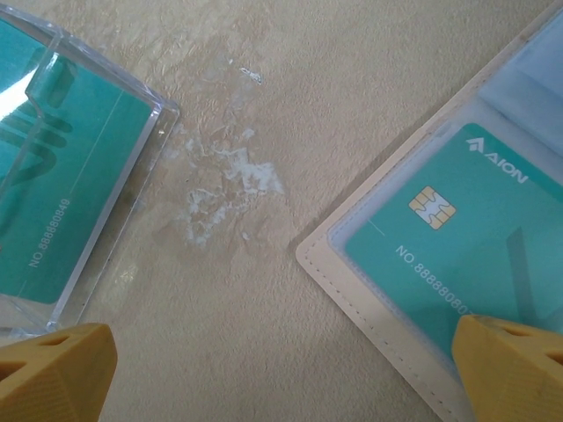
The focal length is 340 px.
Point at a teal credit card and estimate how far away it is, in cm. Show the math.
Position in the image: (466, 241)
Opposite edges: (414, 326), (557, 183)
Span in the image = √((557 - 414)² + (326 - 183)²) = 202 px
Physical span ≈ 5.8 cm
Distance = focal length × physical span / span in the image = 340 × 5.8 / 202 = 9.8 cm
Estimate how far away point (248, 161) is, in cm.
13.1
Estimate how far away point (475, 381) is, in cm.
8.5
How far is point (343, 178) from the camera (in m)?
0.120
